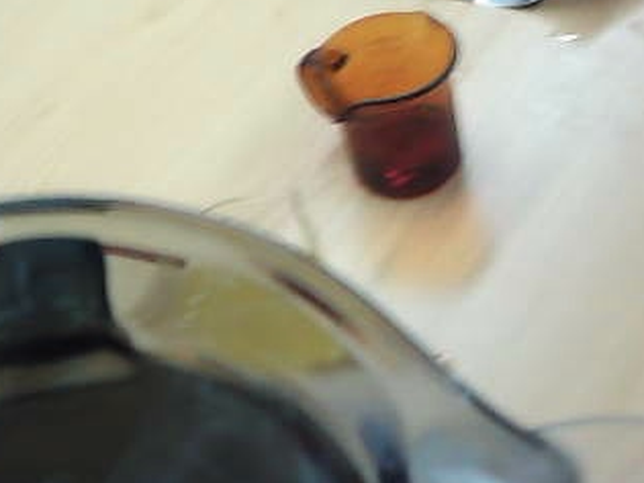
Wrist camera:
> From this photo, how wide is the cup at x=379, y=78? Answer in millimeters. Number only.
51
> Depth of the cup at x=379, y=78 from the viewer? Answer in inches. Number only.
16.2
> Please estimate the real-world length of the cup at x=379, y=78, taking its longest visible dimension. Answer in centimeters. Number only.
7.7
